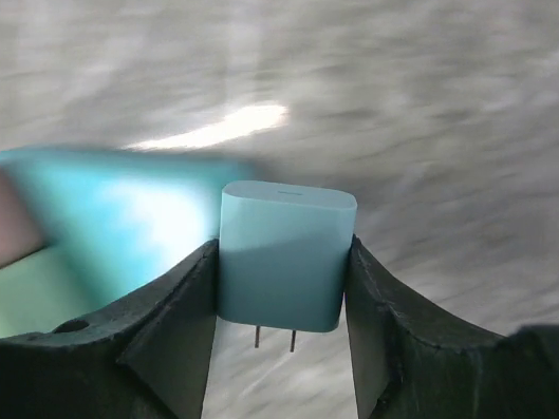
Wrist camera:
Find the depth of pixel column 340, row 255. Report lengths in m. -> 0.129 meters
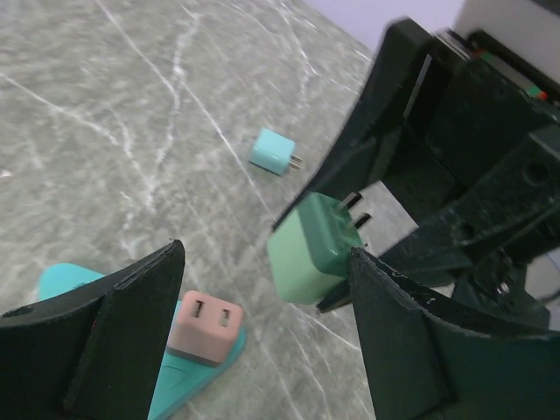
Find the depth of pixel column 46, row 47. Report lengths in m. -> 0.384 meters
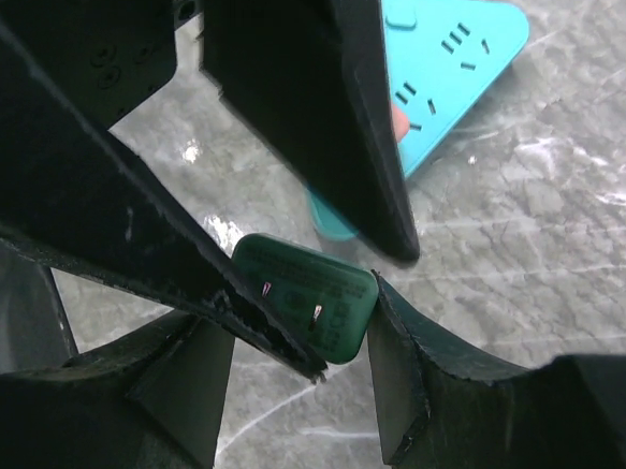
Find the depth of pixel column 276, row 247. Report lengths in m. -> 0.115 meters
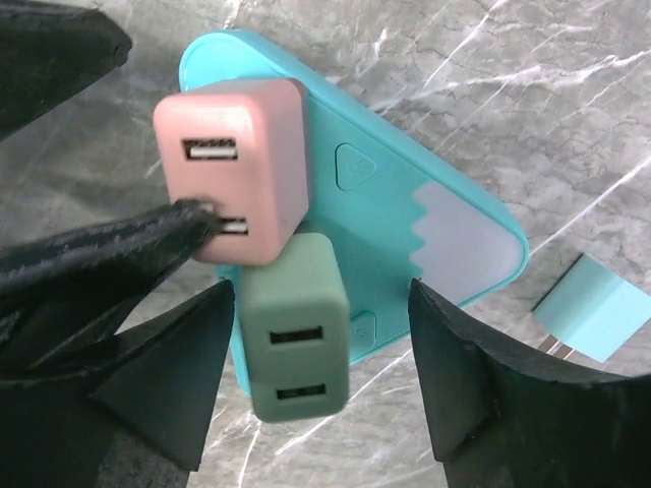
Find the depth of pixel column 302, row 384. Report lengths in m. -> 0.104 meters
